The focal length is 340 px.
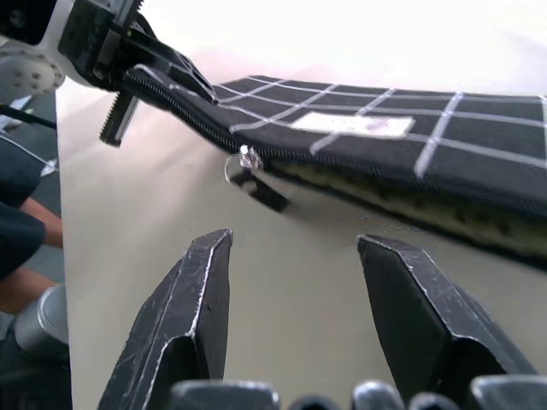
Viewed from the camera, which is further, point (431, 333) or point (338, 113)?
point (338, 113)

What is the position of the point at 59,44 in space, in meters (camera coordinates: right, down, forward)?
(-0.114, -0.088, 0.182)

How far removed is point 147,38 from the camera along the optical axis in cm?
19.6

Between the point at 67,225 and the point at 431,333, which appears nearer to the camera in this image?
the point at 431,333

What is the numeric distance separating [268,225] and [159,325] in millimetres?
139

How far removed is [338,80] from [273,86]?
0.175 feet

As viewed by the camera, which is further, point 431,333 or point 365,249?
point 365,249

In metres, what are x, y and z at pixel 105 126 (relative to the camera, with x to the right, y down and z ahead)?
(-0.106, -0.051, 0.218)

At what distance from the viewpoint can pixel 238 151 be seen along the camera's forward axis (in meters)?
0.142

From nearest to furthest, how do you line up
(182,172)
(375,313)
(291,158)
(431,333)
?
1. (431,333)
2. (375,313)
3. (291,158)
4. (182,172)

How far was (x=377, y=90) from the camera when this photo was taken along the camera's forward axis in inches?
7.47

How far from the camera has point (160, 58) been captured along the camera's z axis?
193 mm

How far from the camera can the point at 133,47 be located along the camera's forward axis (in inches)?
7.60

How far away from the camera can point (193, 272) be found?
6.9 centimetres

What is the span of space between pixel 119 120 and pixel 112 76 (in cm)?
2.9

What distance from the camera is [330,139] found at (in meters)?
0.133

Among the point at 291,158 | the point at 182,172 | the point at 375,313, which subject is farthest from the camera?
the point at 182,172

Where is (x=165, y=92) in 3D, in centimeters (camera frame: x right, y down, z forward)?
(-4.8, -5.3, 15.7)

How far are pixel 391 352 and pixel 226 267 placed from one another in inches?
1.71

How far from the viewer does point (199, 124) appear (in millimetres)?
151

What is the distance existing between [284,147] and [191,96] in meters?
0.064

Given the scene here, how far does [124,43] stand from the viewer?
190mm
